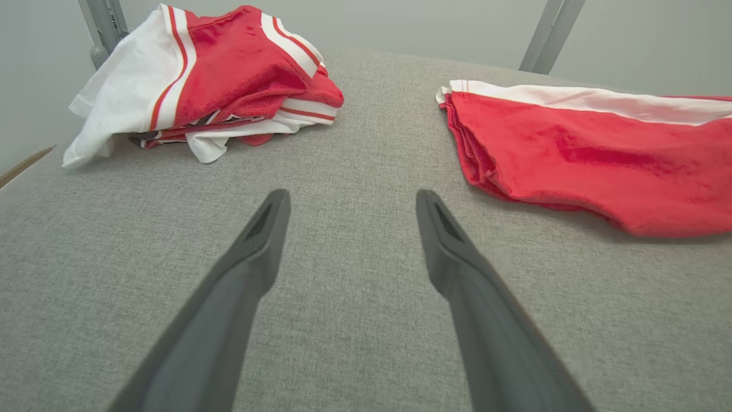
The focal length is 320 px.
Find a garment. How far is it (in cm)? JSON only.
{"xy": [203, 74], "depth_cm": 22.6}
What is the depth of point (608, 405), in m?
0.15
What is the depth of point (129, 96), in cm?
21.9
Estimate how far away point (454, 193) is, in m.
0.23
